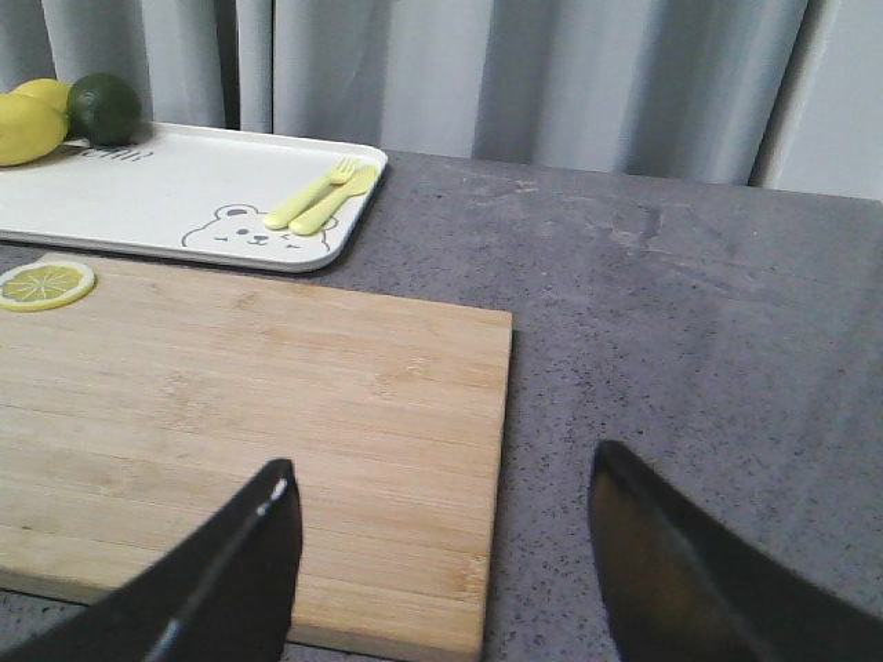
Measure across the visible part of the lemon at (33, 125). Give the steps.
True span ≈ 5.3 cm
Opposite edges: (33, 98), (33, 159)
Span in pixels = 159 − 98 = 61 px
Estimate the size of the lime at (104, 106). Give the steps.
True span ≈ 6.7 cm
Opposite edges: (104, 73), (104, 145)
Span in pixels = 145 − 73 = 72 px
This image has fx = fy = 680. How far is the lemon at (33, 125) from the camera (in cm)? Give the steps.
Depth = focal length × true span / span in pixels = 680 × 5.3 / 61 = 59.1 cm
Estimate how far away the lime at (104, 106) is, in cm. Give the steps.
Depth = focal length × true span / span in pixels = 680 × 6.7 / 72 = 63.3 cm
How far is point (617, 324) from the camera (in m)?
0.47
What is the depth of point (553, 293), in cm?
50.4
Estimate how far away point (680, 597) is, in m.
0.08
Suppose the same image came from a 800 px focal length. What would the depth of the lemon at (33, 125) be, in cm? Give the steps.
Depth = focal length × true span / span in pixels = 800 × 5.3 / 61 = 69.5 cm
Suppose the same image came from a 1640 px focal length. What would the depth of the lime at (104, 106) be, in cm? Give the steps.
Depth = focal length × true span / span in pixels = 1640 × 6.7 / 72 = 152.6 cm
